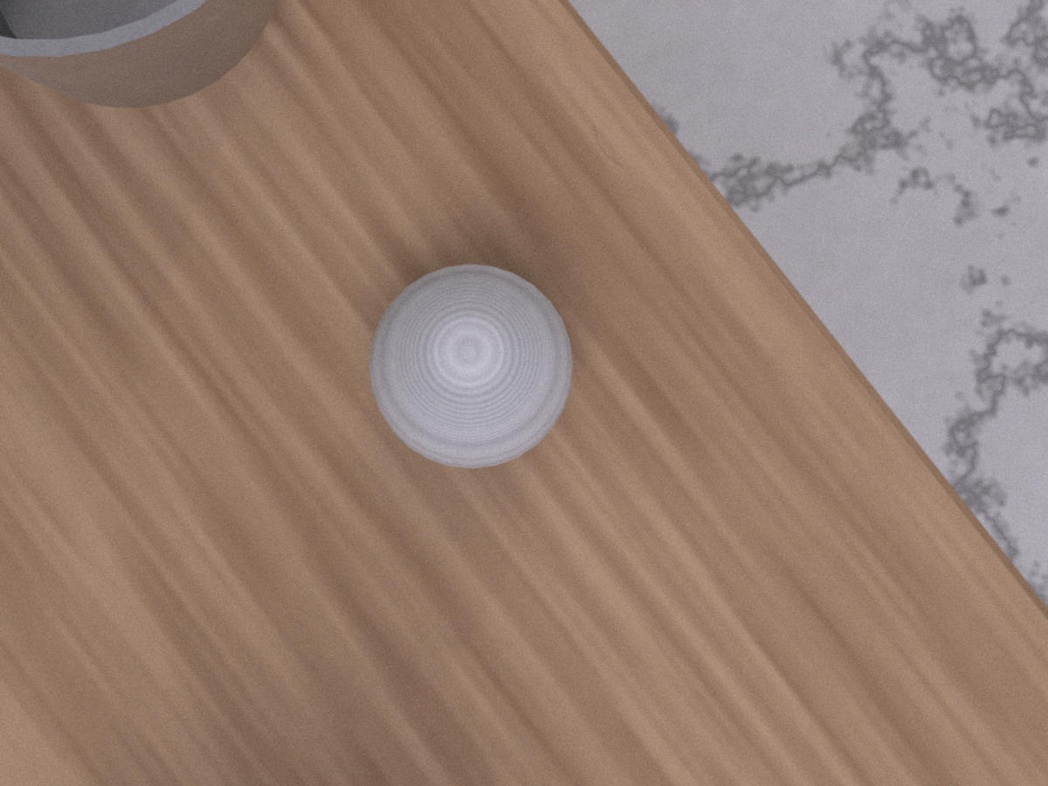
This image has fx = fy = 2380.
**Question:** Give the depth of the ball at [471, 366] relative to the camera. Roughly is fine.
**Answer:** approximately 446 millimetres

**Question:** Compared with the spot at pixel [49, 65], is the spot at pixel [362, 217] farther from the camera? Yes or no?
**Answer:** yes

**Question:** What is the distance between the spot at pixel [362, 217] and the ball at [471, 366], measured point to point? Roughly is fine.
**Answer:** approximately 59 millimetres

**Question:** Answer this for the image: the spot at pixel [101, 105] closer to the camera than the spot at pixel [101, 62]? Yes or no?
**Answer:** no

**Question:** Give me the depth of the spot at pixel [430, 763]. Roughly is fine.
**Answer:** approximately 476 millimetres

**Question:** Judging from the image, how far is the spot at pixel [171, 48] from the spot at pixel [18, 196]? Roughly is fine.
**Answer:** approximately 77 millimetres

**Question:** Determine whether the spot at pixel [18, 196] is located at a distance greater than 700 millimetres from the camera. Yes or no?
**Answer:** no

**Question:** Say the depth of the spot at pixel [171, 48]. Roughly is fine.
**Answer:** approximately 429 millimetres

